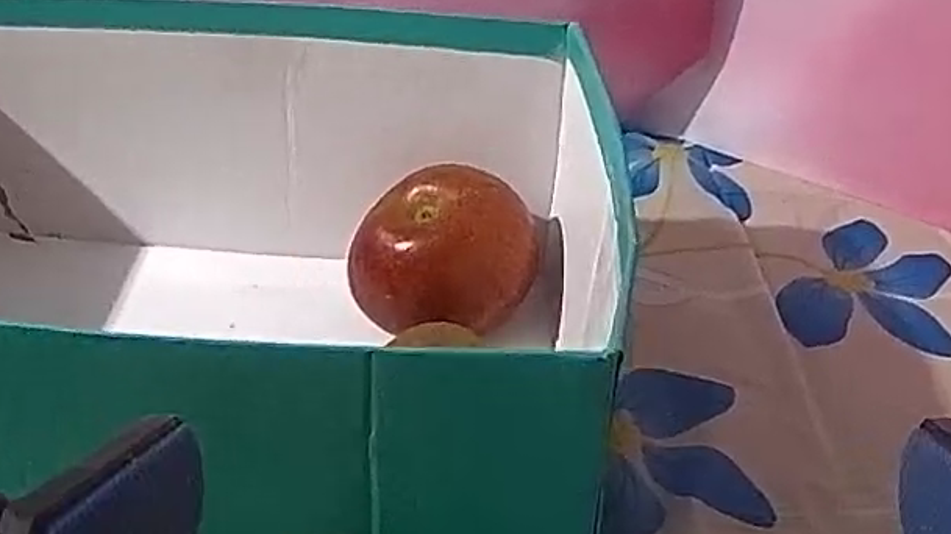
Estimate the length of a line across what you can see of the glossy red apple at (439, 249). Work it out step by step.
True span ≈ 7.0 cm
Opposite edges: (351, 246), (543, 253)
Span in the image = √((543 - 351)² + (253 - 246)²) = 192 px
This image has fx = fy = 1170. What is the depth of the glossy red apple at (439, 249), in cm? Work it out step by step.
Distance from the camera = focal length · true span / span in the image = 1170 · 7.0 / 192 = 42.7 cm
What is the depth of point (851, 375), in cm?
42.8
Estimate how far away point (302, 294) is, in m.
0.444
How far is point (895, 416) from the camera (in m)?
0.407
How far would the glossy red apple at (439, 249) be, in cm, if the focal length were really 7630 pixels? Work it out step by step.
Distance from the camera = focal length · true span / span in the image = 7630 · 7.0 / 192 = 278.2 cm
